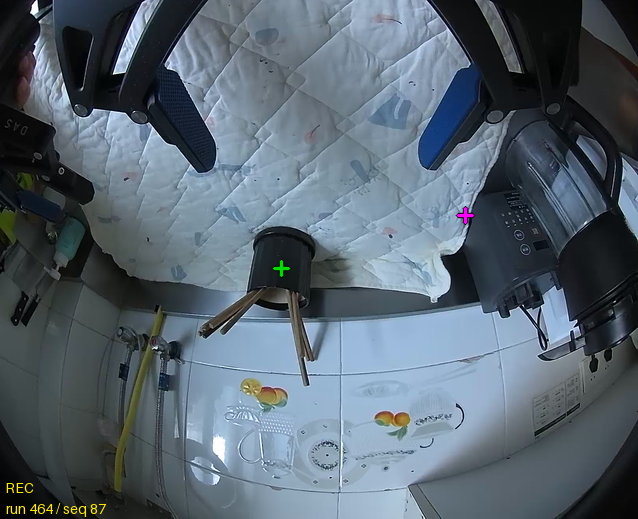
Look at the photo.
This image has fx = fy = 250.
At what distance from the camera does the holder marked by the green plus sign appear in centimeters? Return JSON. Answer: {"estimate_cm": 37.3}
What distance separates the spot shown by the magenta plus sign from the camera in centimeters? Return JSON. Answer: {"estimate_cm": 36.6}
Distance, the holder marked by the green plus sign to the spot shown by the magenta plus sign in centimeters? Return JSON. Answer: {"estimate_cm": 32.0}
